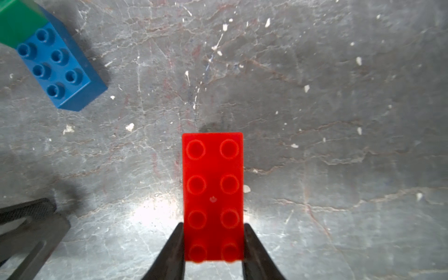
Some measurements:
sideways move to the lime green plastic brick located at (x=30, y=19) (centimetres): left by 12.3
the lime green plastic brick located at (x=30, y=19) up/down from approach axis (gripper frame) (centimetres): up by 10.9
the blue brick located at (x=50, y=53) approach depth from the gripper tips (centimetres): 6.1
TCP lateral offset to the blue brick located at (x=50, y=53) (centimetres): left by 11.8
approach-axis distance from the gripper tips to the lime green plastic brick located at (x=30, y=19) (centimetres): 6.1
